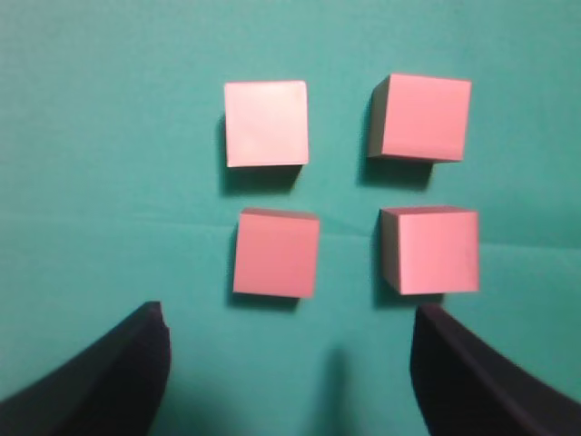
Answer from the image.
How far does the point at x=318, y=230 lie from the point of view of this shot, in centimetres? 16.6cm.
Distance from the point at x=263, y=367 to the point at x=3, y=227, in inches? 5.0in.
